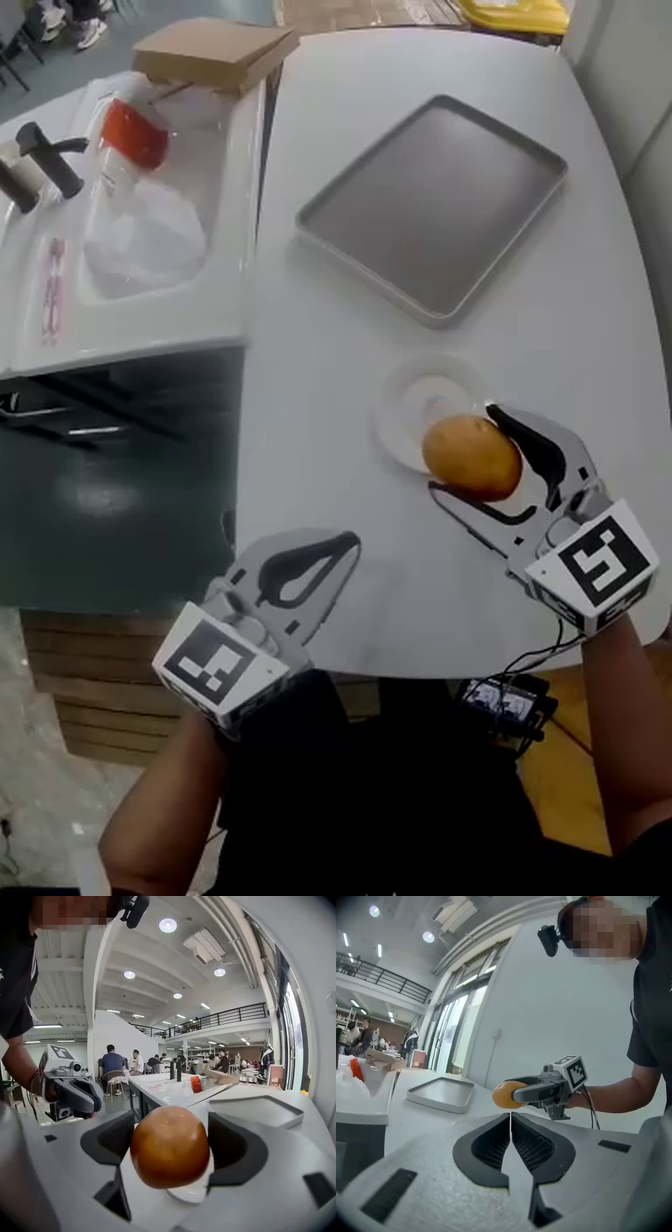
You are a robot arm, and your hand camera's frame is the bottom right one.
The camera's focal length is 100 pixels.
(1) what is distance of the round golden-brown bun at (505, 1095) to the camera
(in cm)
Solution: Approx. 19.6 cm
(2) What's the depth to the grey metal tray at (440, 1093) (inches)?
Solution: Approx. 17.2 in
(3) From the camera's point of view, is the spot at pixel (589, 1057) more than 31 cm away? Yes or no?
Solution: Yes
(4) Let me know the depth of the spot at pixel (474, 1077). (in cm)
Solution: Approx. 103.1 cm
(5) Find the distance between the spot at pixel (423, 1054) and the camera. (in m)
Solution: Approx. 2.589 m
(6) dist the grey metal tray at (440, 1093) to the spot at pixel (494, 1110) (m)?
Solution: Approx. 0.283 m
